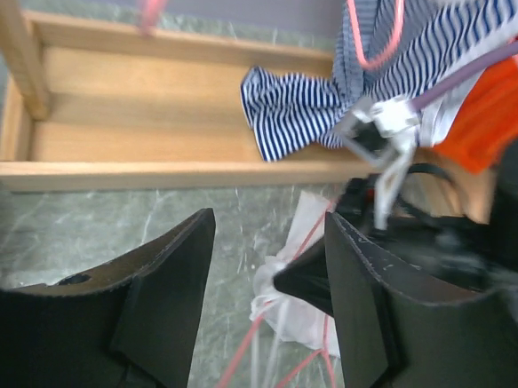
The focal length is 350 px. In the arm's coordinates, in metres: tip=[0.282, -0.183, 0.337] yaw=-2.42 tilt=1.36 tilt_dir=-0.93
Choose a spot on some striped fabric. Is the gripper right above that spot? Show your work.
Striped fabric: pixel (458, 19)
Going straight down, the gripper lands at: (179, 303)
Offset right in the image ≈ 0.167 m
Offset up in the image ≈ 0.208 m
Image right, in the arm's axes = (cos(yaw), sin(yaw)) = (cos(-2.42), sin(-2.42)) = (-0.751, -0.661)
Image up, in the arm's axes = (-sin(yaw), cos(yaw)) = (0.661, -0.751)
Move = offset right × image right + offset up × image up = 0.167 × (-0.751, -0.661) + 0.208 × (0.661, -0.751) = (0.012, -0.267) m
Target = tip + move = (0.282, -0.183) + (0.012, -0.267) = (0.294, -0.450) m
Length of the move = √(0.012² + (-0.267)²) = 0.267 m
Lined up (within 0.02 m)? 0.267 ≥ 0.02, so no
